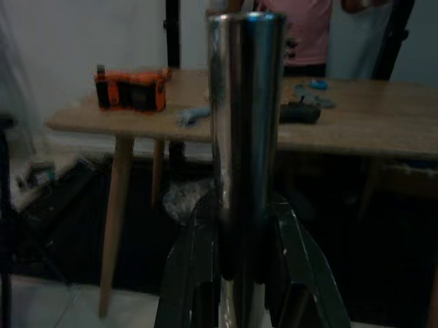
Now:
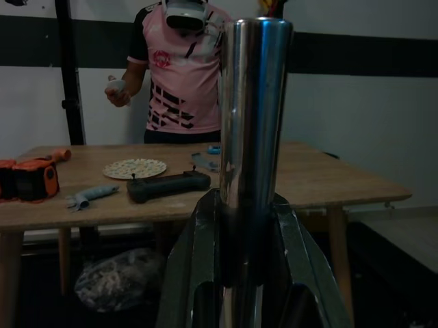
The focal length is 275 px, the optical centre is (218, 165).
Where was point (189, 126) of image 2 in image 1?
[291, 55]
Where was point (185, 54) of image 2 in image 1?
out of view
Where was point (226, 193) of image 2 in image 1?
on the gripper
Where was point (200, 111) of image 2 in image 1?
[307, 38]
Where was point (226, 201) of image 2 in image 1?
on the gripper
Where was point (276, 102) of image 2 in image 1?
on the gripper
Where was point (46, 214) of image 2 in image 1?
[156, 125]
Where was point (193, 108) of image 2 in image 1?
[300, 34]
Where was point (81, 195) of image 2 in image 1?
[188, 112]
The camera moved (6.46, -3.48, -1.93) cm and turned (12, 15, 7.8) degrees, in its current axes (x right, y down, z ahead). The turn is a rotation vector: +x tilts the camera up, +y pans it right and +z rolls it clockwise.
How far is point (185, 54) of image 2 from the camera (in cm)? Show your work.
Match in image 1: out of view, so can't triangulate
Depth by eye ≈ 96.3 cm
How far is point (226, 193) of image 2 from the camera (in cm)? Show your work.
Match in image 1: it moves with the camera, so can't triangulate
Depth by eye ≈ 7.9 cm
